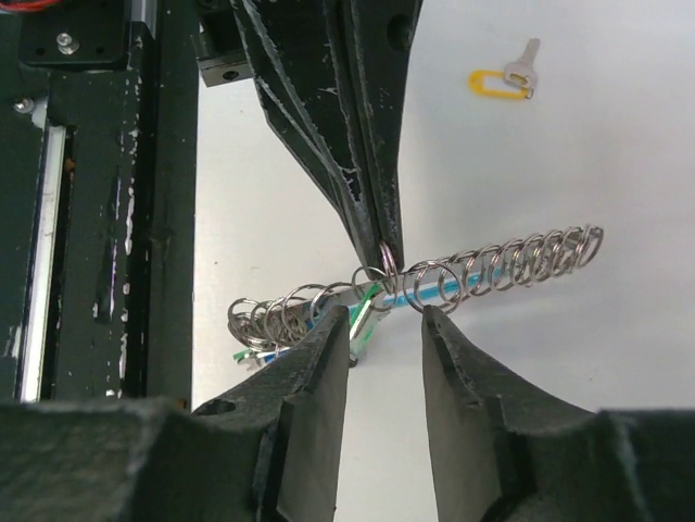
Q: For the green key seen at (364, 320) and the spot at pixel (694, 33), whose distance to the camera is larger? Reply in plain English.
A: The spot at pixel (694, 33) is further.
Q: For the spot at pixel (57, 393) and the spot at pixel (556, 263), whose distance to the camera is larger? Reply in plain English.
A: The spot at pixel (57, 393) is further.
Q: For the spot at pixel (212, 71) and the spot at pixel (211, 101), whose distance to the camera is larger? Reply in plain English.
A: The spot at pixel (211, 101) is further.
